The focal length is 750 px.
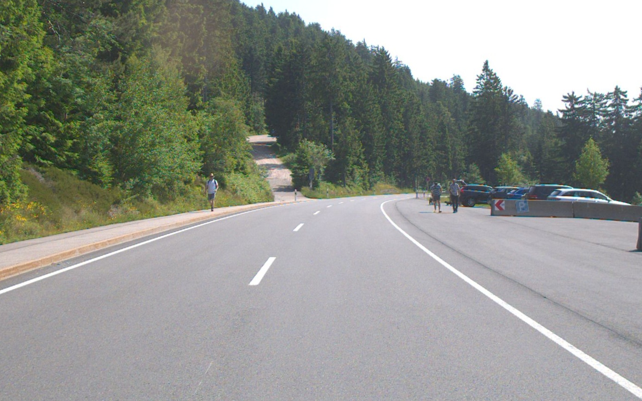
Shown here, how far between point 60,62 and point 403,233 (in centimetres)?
1962

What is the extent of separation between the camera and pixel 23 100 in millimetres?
23555

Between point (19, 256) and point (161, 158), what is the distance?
64.5ft

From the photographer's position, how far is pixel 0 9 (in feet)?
69.6

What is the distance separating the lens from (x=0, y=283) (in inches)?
434

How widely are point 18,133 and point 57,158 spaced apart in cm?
177

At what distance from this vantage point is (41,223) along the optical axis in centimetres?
2282

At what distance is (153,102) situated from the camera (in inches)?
1353

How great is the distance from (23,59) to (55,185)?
4984 mm

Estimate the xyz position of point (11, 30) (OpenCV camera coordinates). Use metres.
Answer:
(-9.35, -4.89, 22.44)

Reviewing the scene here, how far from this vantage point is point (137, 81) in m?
32.7

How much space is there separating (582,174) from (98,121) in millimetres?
33392

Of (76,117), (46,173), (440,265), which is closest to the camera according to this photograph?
(440,265)

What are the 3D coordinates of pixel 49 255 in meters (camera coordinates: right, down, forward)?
(-4.92, 0.95, 13.59)

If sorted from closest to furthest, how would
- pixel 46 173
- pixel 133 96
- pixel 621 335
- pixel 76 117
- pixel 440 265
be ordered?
pixel 621 335 < pixel 440 265 < pixel 46 173 < pixel 76 117 < pixel 133 96

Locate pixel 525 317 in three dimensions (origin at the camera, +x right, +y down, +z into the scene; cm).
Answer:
(237, 130, 880)

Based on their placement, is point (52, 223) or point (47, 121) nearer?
point (52, 223)

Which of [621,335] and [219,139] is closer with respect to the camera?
[621,335]

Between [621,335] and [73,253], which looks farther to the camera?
[73,253]

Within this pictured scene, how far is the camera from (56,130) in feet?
97.2

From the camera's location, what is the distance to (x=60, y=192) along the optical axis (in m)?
26.4

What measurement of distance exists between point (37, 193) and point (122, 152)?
9.26 meters

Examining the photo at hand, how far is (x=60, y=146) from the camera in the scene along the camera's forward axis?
29.5 meters
